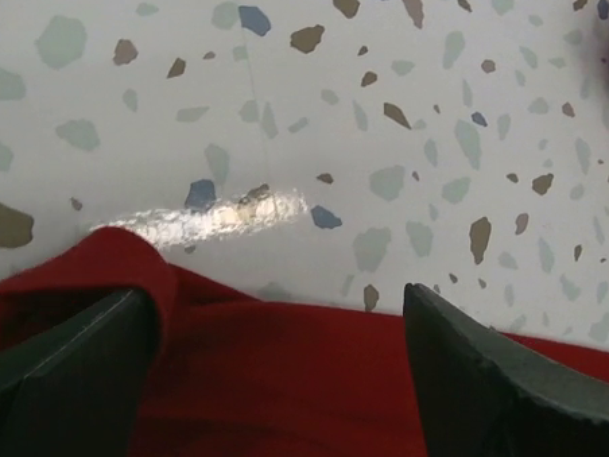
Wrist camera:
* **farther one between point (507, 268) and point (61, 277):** point (507, 268)
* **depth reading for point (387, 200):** 25.0 centimeters
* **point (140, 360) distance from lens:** 13.7 centimeters
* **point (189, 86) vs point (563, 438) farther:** point (189, 86)
